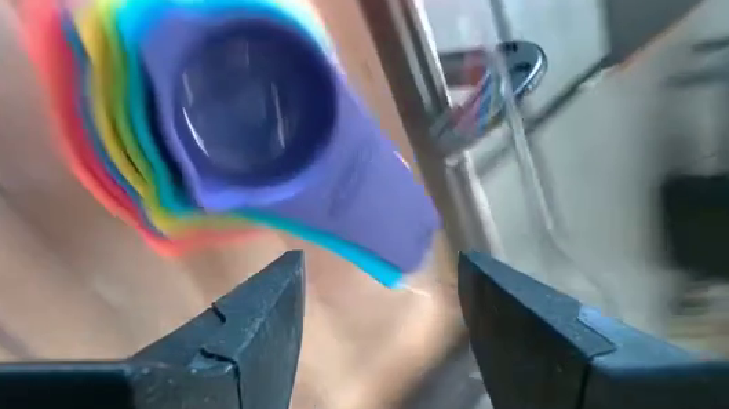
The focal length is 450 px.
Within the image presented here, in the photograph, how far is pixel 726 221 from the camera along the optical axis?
8.410 ft

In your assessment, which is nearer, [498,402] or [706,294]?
[498,402]

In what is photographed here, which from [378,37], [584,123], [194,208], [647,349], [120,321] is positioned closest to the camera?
[647,349]

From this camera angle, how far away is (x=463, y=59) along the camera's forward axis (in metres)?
0.265

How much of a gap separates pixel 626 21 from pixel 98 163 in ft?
8.893

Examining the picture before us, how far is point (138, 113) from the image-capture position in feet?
0.343

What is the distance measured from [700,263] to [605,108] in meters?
1.288

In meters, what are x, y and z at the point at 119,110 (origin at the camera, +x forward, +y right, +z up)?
(0.104, -0.059, 0.023)

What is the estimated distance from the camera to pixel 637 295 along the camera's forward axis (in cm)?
278.5

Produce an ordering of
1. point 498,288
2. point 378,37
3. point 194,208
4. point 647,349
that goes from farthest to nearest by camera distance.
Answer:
point 378,37, point 194,208, point 498,288, point 647,349

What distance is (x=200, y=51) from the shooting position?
110 millimetres

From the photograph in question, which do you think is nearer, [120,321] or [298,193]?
[298,193]

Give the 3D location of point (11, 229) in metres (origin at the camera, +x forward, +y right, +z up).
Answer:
(0.148, -0.122, -0.009)

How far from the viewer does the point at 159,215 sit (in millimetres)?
116

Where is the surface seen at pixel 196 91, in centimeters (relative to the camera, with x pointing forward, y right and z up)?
(11.1, -4.3, 2.9)

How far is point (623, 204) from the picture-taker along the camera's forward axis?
2525mm

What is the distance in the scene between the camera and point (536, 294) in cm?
8.1

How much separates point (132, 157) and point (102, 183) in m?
0.014

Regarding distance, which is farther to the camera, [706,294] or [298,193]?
[706,294]

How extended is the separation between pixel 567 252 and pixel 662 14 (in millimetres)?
1479

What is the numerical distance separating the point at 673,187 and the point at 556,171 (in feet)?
4.089

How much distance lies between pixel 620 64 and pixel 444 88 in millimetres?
2501

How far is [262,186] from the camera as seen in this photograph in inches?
4.79
